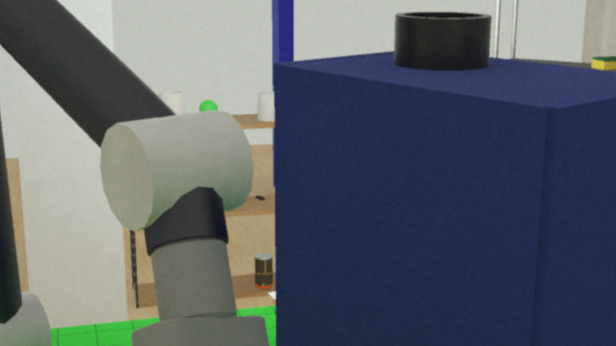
- How far away does the spot at (493,148) sit from the point where this was shot? A rough figure will do. Spell it out.
- seventy centimetres
- What's nearer the camera in this picture, the spot at (271,337) or the spot at (491,215)?
- the spot at (491,215)
- Estimate the camera's range to the spot at (216,123). A rough figure will do. Spell it out.
- seventy-seven centimetres
- What's the depth to the spot at (438,286)? A rough figure will do. Spell it out.
- seventy-six centimetres
- Distance of the spot at (200,247) from camera < 32 centimetres?
- no
